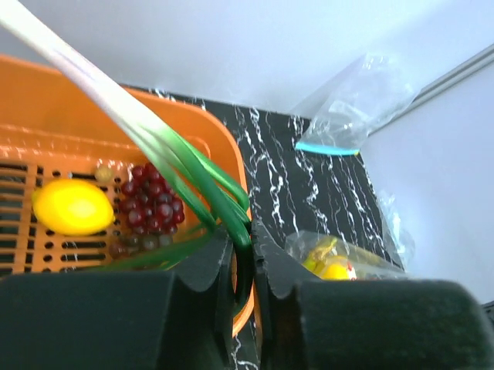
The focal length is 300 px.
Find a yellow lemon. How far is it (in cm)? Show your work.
Position in the image: (71, 206)
Opposite edges: (73, 179), (73, 235)
Span in the image = 235 - 179 = 56 px
Physical span ≈ 6.6 cm
Depth = focal length × physical span / span in the image = 300 × 6.6 / 56 = 35.4 cm
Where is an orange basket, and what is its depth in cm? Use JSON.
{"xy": [57, 135], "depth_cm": 37.7}
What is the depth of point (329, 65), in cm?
61.6
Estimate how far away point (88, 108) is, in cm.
35.3
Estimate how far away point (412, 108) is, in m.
0.838
